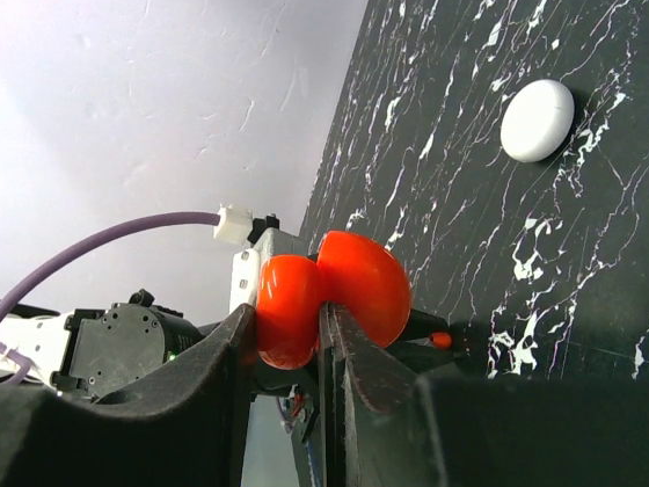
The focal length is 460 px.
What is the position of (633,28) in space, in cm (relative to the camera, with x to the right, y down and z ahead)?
(16.3, -11.3, 24.6)

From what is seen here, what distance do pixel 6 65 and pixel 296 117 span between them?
46.4 centimetres

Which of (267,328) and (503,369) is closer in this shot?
(267,328)

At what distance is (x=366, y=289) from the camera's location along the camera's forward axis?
0.14 metres

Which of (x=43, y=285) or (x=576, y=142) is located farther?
(x=43, y=285)

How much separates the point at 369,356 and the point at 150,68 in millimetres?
774

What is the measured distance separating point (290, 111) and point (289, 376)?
0.60 m

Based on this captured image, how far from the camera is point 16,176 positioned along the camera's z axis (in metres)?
0.78

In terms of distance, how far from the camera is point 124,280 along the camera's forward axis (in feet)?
2.95

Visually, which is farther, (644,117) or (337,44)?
(337,44)

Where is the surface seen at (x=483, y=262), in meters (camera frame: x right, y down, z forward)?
(0.113, 0.014, 0.325)

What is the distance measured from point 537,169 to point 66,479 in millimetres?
309

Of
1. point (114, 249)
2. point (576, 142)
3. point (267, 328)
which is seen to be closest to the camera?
point (267, 328)

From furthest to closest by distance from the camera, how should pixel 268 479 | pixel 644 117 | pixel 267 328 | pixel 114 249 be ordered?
1. pixel 114 249
2. pixel 268 479
3. pixel 644 117
4. pixel 267 328

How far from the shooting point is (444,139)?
1.359 feet

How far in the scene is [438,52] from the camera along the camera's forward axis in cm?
45.9

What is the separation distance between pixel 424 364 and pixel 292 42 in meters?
0.62

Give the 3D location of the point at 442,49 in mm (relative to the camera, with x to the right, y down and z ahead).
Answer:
(115, -189, 452)

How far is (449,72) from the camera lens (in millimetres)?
430

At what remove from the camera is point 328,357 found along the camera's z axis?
0.345 ft

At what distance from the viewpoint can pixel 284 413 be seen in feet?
2.42

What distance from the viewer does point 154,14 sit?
70.9 cm

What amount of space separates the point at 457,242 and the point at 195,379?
310 millimetres
